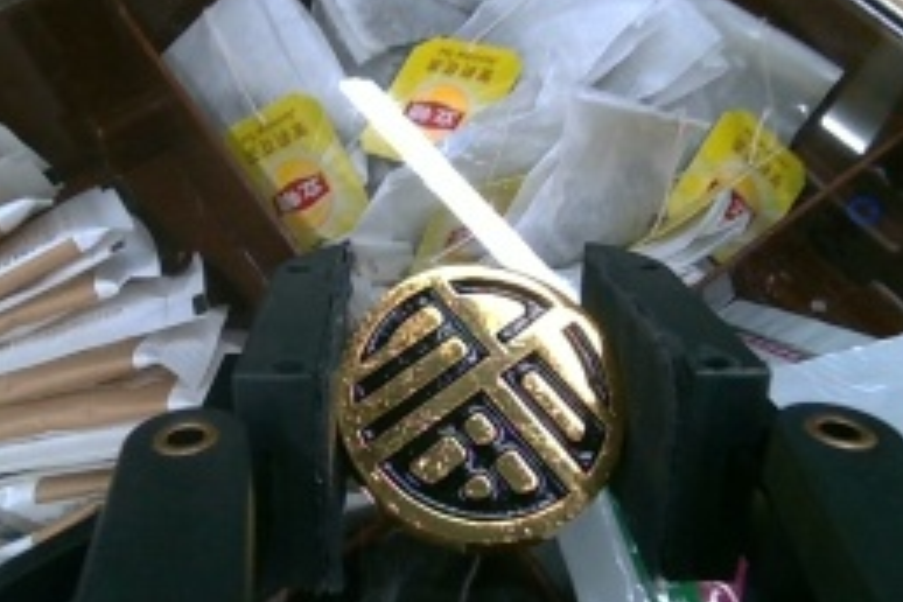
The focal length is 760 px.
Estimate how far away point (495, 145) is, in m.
0.145
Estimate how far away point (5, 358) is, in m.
0.136
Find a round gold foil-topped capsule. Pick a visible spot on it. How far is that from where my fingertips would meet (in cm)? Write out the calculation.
Where the fingertips would meet: pixel (460, 310), depth ≈ 11.2 cm
Round gold foil-topped capsule: pixel (477, 404), depth ≈ 7.8 cm
Ahead = object depth − fingertip depth = 7.8 − 11.2 = -3.4 cm
Right of the fingertips ≈ -0.1 cm
Down from the fingertips ≈ 0.7 cm
Straight-line distance = √(ahead² + right² + down²) = √((-3.4)² + (-0.1)² + 0.7²) = 3.5 cm
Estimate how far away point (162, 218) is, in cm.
19.0
